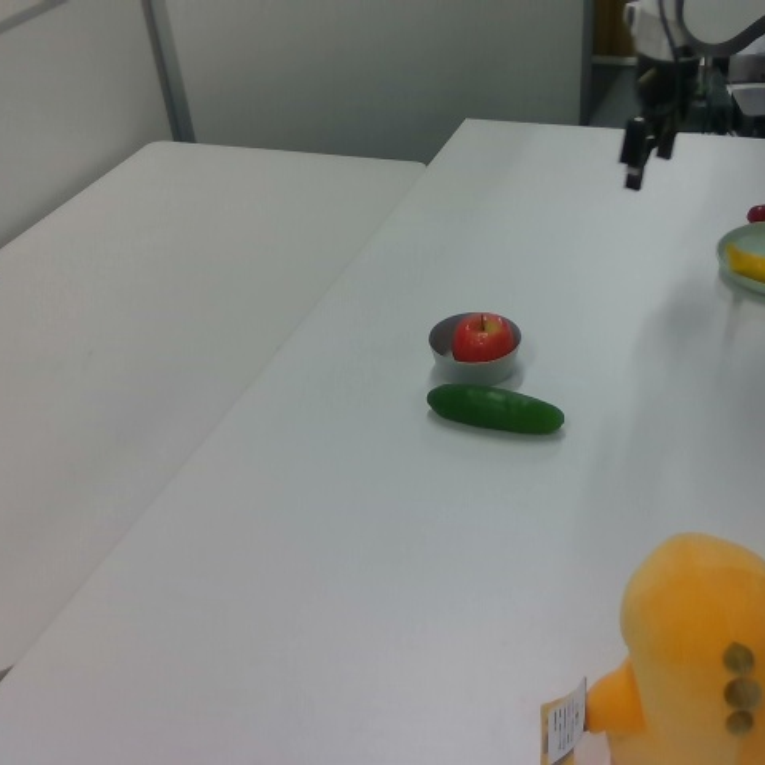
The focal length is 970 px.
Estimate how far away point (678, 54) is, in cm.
112.0
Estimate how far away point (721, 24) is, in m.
0.974
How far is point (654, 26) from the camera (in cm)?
110.9
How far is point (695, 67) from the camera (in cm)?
115.1
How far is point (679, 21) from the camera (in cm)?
100.9
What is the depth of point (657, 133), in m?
1.199
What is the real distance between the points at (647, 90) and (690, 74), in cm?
5.2
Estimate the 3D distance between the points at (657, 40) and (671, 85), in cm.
6.0
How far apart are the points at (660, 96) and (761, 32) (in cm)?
19.8
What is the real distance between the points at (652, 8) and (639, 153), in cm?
16.6
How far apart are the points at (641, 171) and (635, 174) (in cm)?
0.9
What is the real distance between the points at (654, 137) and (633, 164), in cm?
4.4
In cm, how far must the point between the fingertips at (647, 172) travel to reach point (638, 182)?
5.1
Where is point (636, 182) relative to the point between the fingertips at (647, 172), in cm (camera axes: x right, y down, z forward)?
-2.5, 2.2, -4.5
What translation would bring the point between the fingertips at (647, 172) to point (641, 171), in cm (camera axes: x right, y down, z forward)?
-2.1, 0.9, -5.3
